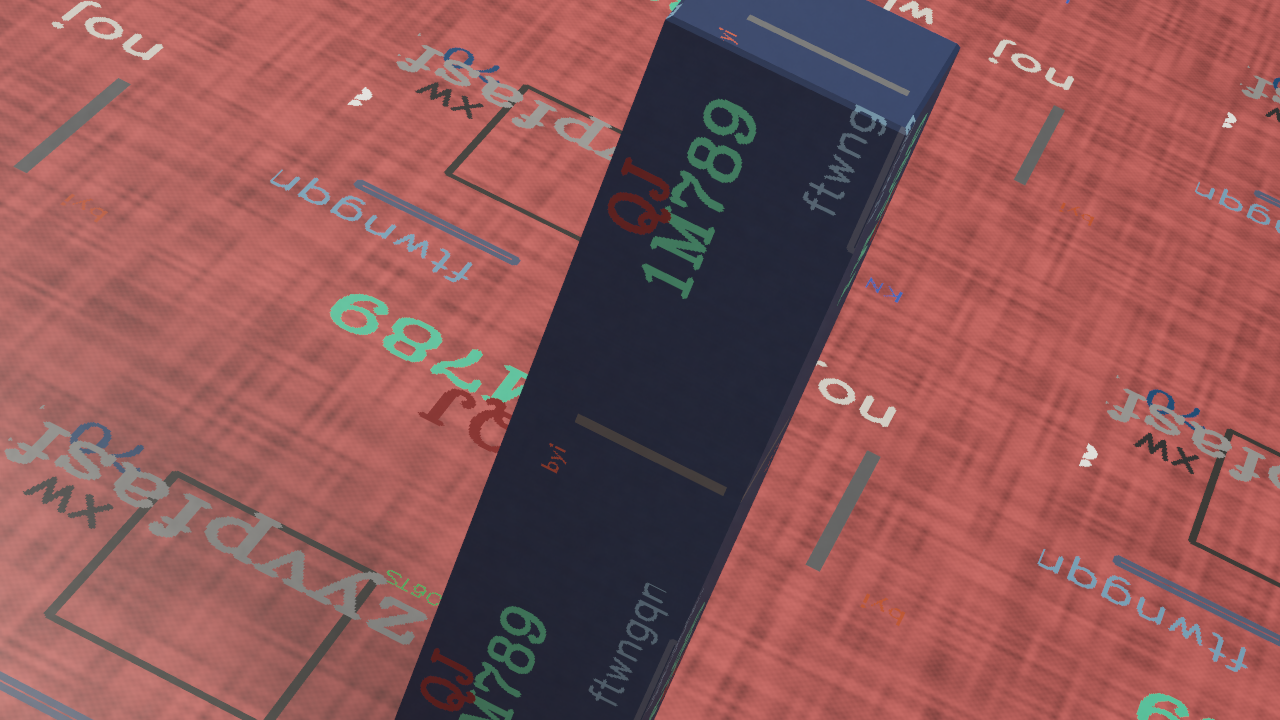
Q: farther from camera: the surface at (884, 395) or the surface at (758, 232)? Answer in a sentence.
A: The surface at (884, 395) is further away.
Q: How far is the surface at (558, 558) located from the surface at (1247, 570)? Tell me briefly.
A: approx 11 inches
Q: Depth reading at the surface at (1247, 570)? Tell me briefly.
A: 31 inches, roughly.
Q: If I drew a straight line from the surface at (758, 232) to the surface at (574, 487), how long would it be? Answer in a sentence.
A: It comes to 3 inches.
